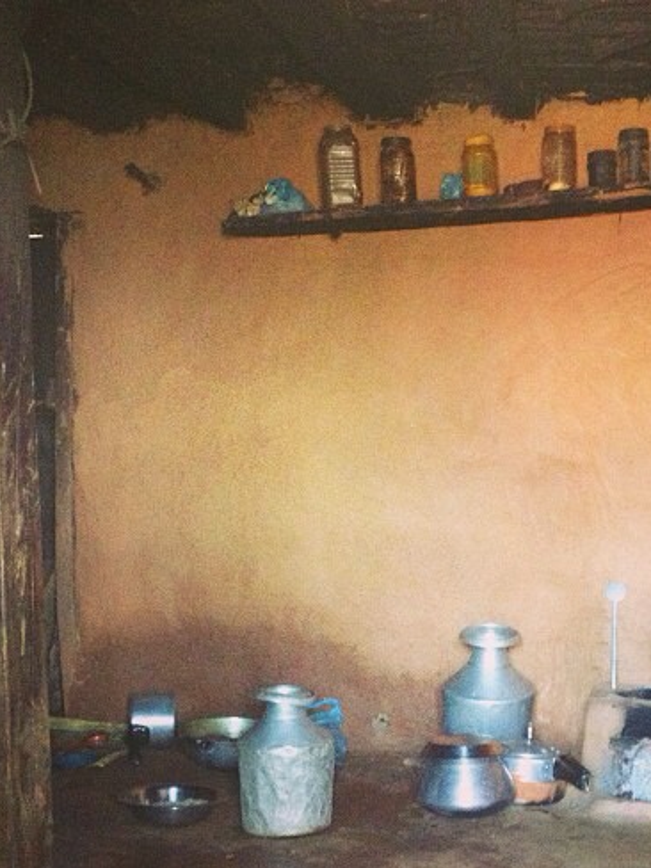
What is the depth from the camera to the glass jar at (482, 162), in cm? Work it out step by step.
Opposite edges: (477, 135), (481, 198)
True span across the line of sight ≈ 32.5 cm
Span in pixels = √((481 − 477)² + (198 − 135)²) = 63 px
Focal length ≈ 1090 px
Distance from the camera = focal length × true span ÷ span in pixels = 1090 × 32.5 ÷ 63 = 562.3 cm
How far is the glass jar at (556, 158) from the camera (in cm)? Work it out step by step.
Opposite edges: (559, 124), (558, 192)
True span across the line of sight ≈ 34.4 cm
Span in pixels = √((559 − 558)² + (192 − 124)²) = 68 px
Distance from the camera = focal length × true span ÷ span in pixels = 1090 × 34.4 ÷ 68 = 551.4 cm
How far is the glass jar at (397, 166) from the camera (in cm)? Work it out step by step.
Opposite edges: (398, 135), (397, 205)
True span across the line of sight ≈ 36.8 cm
Span in pixels = √((398 − 397)² + (205 − 135)²) = 70 px
Distance from the camera = focal length × true span ÷ span in pixels = 1090 × 36.8 ÷ 70 = 573.0 cm
